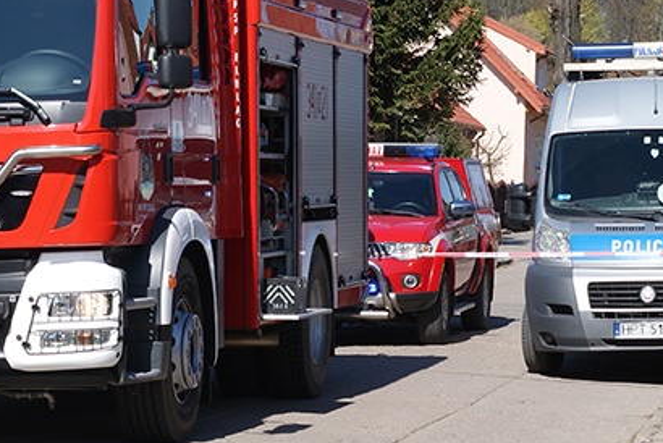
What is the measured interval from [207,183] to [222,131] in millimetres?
573

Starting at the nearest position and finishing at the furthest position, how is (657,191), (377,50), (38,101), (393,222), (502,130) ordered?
(38,101) < (657,191) < (393,222) < (377,50) < (502,130)

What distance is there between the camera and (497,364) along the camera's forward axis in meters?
17.8

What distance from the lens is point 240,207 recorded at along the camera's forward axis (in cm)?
1305

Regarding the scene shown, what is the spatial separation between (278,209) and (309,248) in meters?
0.76

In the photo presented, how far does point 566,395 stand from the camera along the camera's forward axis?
1528cm

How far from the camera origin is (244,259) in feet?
43.0

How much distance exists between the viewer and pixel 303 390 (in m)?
14.4

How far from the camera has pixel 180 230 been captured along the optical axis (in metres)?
11.4

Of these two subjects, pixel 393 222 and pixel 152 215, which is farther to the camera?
pixel 393 222

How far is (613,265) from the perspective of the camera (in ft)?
51.8

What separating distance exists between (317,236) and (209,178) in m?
2.31

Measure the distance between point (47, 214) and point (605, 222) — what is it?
6822mm

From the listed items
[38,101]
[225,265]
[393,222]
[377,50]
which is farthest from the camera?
[377,50]

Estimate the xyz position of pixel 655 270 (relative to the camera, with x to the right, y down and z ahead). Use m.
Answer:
(2.72, 0.41, 15.69)

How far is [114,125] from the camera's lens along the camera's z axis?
418 inches

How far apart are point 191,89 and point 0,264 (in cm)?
211

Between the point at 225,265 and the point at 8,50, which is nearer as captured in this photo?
the point at 8,50

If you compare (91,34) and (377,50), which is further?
(377,50)

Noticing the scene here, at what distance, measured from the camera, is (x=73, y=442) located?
38.9ft

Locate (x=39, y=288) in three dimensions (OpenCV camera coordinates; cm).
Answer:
(-162, 37, 1051)

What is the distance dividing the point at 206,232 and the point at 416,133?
29919 millimetres

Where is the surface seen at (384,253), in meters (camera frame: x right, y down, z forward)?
(0.54, 0.32, 19.15)
